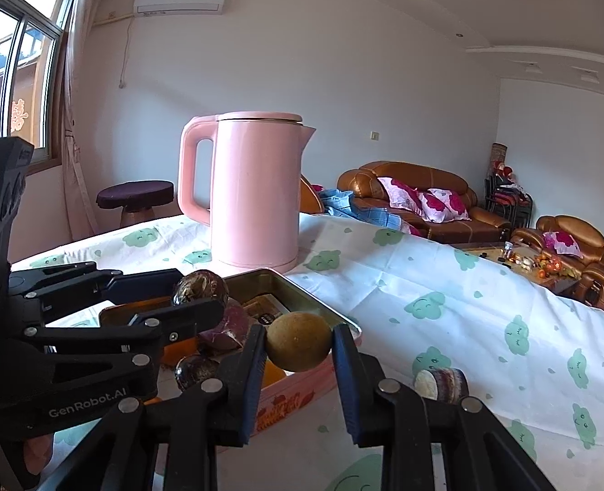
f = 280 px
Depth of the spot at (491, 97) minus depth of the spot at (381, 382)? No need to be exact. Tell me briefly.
Estimated 313 cm.
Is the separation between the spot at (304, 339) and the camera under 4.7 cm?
No.
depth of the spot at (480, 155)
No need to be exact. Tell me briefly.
About 348 cm from the camera.
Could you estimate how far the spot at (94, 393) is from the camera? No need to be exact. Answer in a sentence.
The depth is 7 cm.
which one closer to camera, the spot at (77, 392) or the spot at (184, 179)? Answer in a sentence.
The closer one is the spot at (77, 392).
